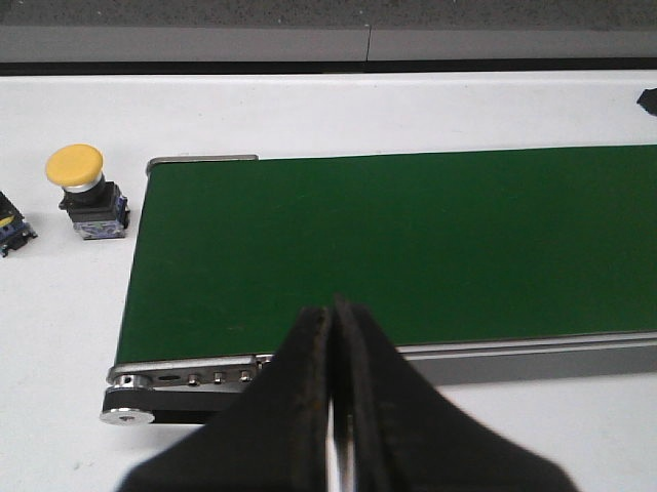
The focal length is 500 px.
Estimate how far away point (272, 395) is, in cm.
7.5
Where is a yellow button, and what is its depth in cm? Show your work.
Location: (76, 164)
Edge pixels: (46, 165), (102, 165)
Apparent size = 102 - 46 = 56 px
Real size ~ 3.7 cm
Depth = focal length * real size / apparent size = 500 * 3.7 / 56 = 33.0 cm
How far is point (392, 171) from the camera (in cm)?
36.7
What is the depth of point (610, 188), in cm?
36.4
